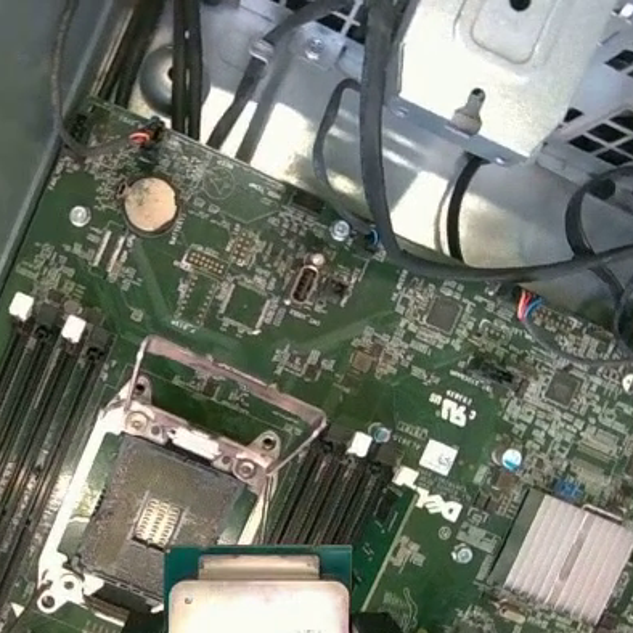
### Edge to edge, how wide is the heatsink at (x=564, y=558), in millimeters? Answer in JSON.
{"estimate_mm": 46}

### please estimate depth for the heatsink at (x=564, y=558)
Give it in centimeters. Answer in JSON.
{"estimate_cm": 25.5}

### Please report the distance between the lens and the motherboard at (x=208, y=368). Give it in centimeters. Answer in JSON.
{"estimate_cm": 25.3}

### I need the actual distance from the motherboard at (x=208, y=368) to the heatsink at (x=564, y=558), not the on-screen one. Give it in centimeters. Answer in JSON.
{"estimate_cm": 16.4}

